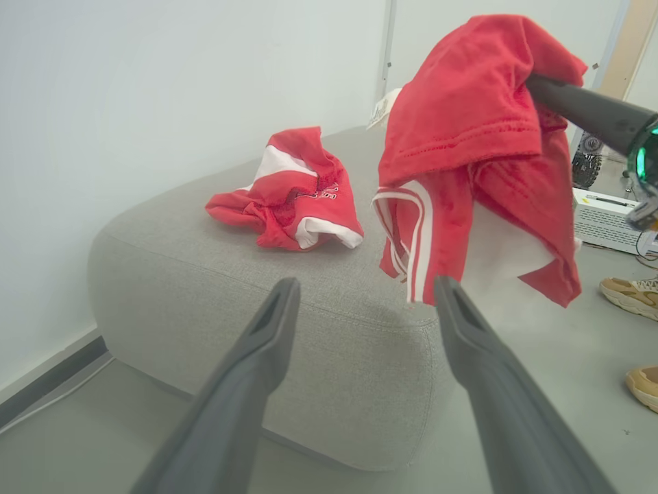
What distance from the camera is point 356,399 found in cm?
37.9

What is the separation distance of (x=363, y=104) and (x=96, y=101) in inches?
43.66

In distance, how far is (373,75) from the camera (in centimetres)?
149.7

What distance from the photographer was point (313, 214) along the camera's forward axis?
15.88 inches

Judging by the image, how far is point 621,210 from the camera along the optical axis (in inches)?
46.47

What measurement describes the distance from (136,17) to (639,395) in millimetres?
1231

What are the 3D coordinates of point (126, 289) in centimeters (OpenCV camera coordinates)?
(-28.2, 6.0, 49.8)

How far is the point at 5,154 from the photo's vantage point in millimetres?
516

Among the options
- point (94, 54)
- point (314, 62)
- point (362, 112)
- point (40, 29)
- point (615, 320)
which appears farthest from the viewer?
point (362, 112)

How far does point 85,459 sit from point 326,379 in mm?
465

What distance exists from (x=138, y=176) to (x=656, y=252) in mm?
1835

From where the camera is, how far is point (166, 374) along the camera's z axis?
1.778ft

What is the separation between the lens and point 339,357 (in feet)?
1.224

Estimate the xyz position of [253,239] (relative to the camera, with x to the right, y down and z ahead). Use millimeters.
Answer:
(-99, -9, 462)

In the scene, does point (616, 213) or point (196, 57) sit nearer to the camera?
point (196, 57)

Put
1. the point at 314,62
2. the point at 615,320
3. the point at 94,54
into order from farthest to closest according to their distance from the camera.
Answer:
the point at 314,62
the point at 615,320
the point at 94,54

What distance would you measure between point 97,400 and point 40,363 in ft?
0.384

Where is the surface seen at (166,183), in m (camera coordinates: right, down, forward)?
(-0.351, -0.137, 0.776)

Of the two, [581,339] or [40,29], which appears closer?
[40,29]

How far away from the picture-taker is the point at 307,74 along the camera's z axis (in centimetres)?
107.8

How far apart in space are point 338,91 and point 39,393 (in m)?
1.203

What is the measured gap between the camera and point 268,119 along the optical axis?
98.7cm

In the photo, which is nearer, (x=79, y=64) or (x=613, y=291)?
(x=79, y=64)
